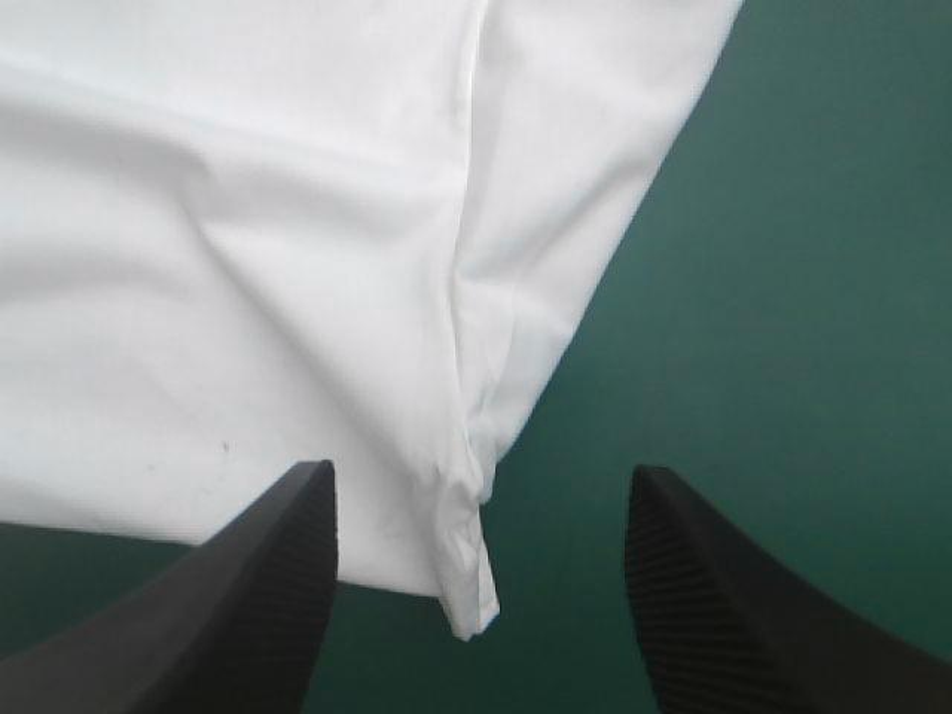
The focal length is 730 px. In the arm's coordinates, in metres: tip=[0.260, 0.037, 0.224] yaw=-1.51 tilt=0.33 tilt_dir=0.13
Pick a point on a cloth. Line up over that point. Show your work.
Cloth: pixel (308, 229)
Where the gripper would land: (487, 397)
Error right in the picture ≈ -0.065 m
Error up in the picture ≈ 0.059 m
Picture right, in the arm's axes = (cos(yaw), sin(yaw)) = (cos(-1.51), sin(-1.51)) = (0.061, -0.998)
Picture up, in the arm's axes = (-sin(yaw), cos(yaw)) = (0.998, 0.061)
Move = error right · picture right + error up · picture up = -0.065 · (0.061, -0.998) + 0.059 · (0.998, 0.061) = (0.055, 0.068) m
Target = tip + move = (0.260, 0.037) + (0.055, 0.068) = (0.315, 0.105) m
Length of the move = √(0.055² + 0.068²) = 0.087 m
Lined up to begin with (within 0.02 m)? 0.087 ≥ 0.02, so no
